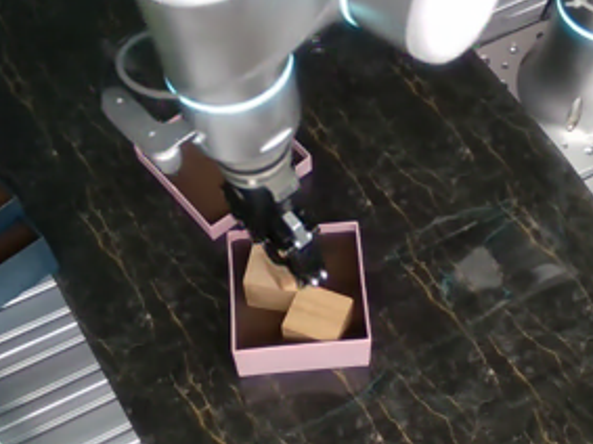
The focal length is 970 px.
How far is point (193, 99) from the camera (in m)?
0.72
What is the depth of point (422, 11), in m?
0.66
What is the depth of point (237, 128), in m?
0.75
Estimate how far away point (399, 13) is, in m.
0.67
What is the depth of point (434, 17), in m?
0.66
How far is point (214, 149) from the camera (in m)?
0.78
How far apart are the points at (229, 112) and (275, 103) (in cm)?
3.6
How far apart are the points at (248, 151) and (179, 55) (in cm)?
11.7
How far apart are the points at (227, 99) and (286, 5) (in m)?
0.09
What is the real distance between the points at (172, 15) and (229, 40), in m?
0.04
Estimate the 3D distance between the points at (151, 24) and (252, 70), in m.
0.08
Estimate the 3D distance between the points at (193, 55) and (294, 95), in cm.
11.7
